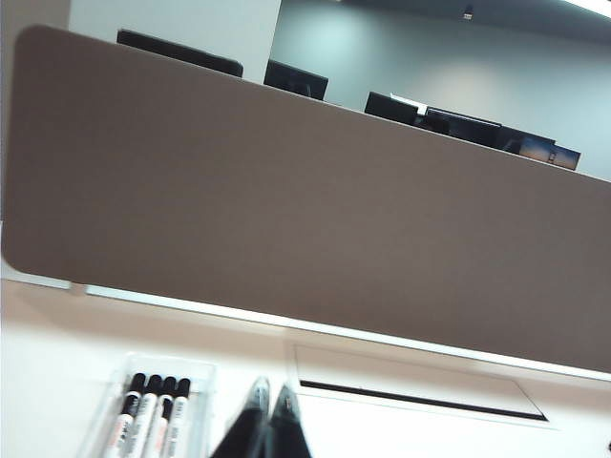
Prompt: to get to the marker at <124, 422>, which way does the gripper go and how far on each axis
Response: 16.8 cm left, 27.2 cm down and 20.0 cm forward

